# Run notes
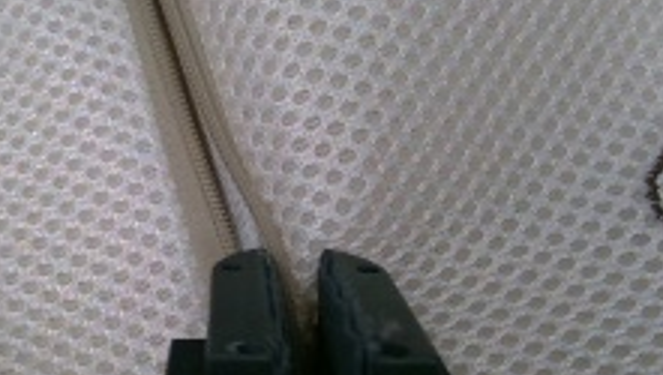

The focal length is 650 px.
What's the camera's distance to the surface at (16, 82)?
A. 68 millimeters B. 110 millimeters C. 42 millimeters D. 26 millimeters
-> B.
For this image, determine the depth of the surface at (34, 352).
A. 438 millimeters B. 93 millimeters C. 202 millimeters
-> B.
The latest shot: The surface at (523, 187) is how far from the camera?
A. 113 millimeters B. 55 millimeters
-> A.
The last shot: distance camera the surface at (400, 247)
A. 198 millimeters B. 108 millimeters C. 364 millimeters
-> B.
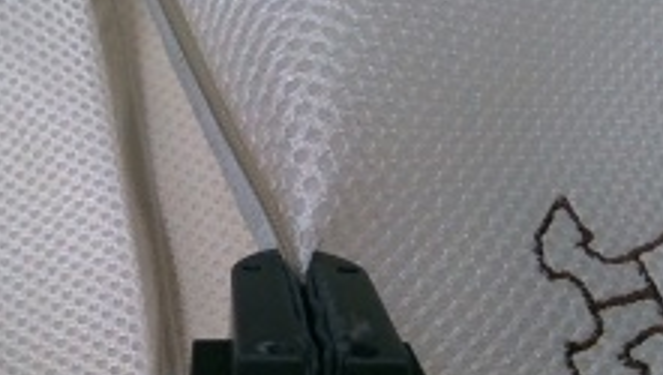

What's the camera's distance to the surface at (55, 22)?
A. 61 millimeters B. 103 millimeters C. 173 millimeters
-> C.
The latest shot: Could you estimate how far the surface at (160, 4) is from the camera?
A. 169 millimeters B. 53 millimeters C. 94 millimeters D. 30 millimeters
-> A.
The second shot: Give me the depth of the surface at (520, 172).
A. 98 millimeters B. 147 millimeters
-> B.
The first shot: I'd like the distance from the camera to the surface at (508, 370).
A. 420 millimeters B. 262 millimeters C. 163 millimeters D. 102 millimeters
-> D.
